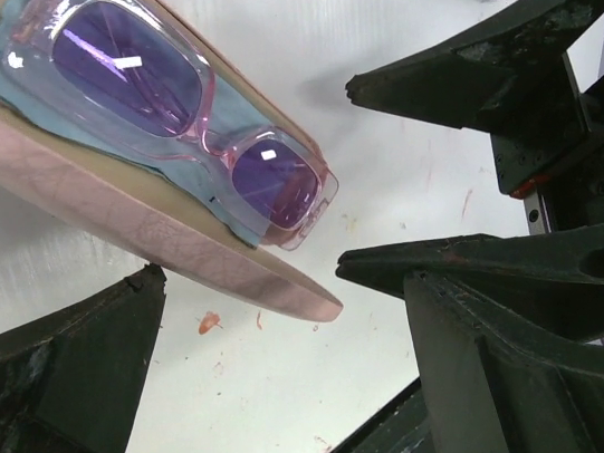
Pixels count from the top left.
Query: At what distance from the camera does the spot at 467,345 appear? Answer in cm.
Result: 9.6 cm
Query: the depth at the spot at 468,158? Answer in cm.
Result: 38.3 cm
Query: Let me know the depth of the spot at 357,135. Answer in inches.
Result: 10.9 in
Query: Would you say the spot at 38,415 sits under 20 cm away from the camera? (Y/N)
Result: Y
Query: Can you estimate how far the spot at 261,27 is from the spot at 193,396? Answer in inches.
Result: 7.6 in
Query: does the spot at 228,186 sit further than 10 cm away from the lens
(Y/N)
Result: Y
